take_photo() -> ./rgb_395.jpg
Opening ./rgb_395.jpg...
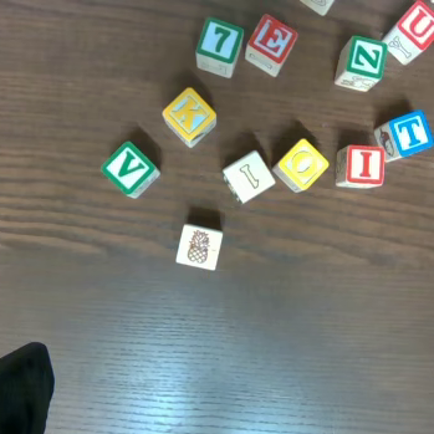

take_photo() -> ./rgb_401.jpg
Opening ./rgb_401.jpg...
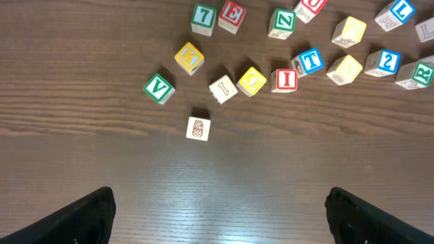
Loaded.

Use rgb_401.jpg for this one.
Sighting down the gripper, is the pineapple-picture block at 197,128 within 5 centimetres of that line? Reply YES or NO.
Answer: NO
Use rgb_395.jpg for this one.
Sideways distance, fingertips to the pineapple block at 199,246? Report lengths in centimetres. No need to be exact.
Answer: Best guess: 3 centimetres left.
